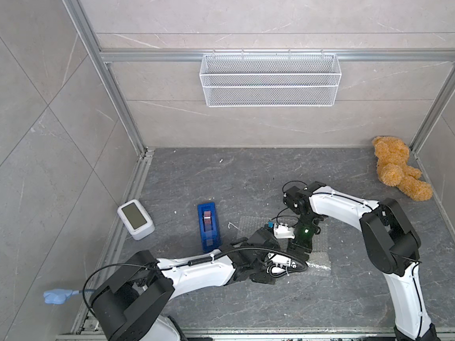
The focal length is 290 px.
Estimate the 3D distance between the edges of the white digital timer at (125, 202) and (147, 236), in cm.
15.3
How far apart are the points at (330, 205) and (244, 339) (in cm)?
44.8
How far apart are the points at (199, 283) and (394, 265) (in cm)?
37.4
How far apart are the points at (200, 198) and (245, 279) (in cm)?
46.7
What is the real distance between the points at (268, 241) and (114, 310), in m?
0.350
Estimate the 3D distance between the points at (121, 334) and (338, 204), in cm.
48.0
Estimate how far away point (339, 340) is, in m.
0.782
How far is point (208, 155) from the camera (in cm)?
121.8
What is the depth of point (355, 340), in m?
0.784
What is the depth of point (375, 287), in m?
0.867
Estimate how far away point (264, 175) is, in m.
1.148
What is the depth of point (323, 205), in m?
0.688
